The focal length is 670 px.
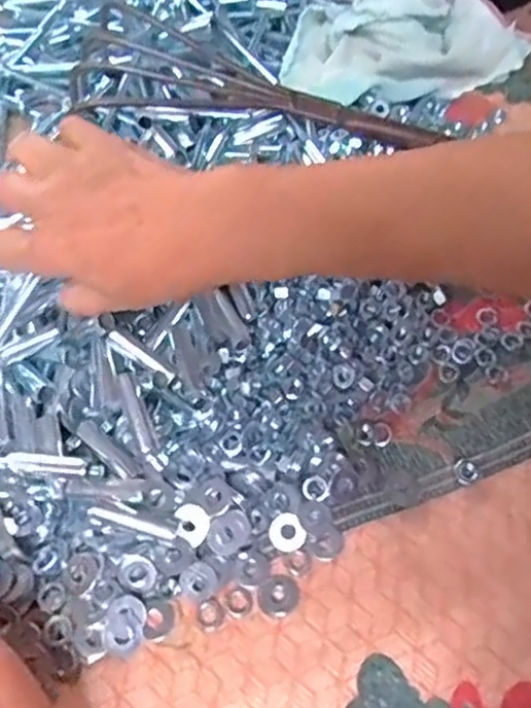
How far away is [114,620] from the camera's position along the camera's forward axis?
32.1 cm

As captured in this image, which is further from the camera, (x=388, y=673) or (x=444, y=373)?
(x=444, y=373)

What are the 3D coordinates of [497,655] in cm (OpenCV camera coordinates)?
(11.0, 14.2, 32.2)

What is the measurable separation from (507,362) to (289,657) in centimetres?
21.2

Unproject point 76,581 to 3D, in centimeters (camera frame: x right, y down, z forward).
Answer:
(-9.1, 11.0, 32.8)

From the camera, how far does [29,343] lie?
0.378 metres

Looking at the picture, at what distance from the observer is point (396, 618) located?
323mm

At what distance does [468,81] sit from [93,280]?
36.4 centimetres

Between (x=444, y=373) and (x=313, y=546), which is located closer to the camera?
(x=313, y=546)

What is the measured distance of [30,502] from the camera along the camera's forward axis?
0.344 metres

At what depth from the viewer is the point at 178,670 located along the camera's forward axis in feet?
1.031

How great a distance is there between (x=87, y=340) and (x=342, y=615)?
0.674ft

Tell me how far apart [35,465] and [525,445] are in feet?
0.863

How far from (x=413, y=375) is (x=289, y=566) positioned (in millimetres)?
137

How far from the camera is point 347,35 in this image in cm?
49.7

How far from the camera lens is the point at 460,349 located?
41.2cm

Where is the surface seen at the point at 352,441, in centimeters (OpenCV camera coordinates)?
(4.9, 4.9, 38.0)

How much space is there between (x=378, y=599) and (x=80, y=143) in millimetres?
272

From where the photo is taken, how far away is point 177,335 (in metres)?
0.377

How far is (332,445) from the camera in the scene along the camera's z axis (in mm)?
371

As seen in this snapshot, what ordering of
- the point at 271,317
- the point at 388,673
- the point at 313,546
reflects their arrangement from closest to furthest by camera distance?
the point at 388,673 < the point at 313,546 < the point at 271,317

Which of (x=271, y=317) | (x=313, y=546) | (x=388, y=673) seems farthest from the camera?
(x=271, y=317)

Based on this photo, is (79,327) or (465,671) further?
(79,327)
